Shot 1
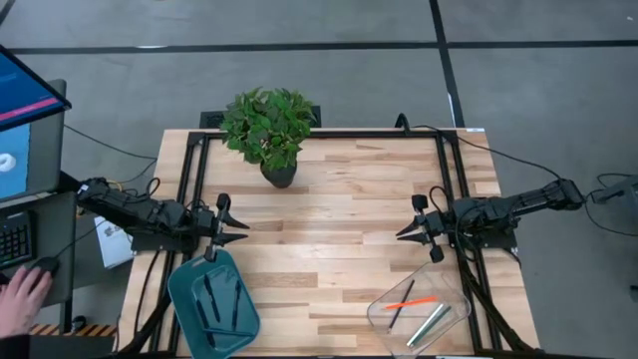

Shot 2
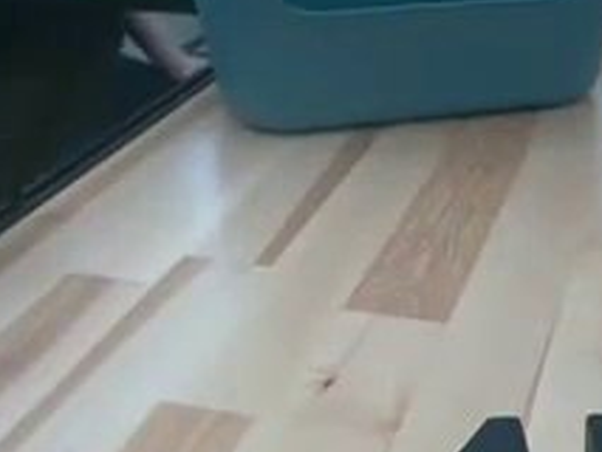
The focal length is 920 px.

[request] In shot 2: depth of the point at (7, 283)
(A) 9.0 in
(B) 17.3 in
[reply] B
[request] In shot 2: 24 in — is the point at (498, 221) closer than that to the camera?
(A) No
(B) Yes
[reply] B
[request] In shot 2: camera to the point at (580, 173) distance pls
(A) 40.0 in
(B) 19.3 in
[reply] B
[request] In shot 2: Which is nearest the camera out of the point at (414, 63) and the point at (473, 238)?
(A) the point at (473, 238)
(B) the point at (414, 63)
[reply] A
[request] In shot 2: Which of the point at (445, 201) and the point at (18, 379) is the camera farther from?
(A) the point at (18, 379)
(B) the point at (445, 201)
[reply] B
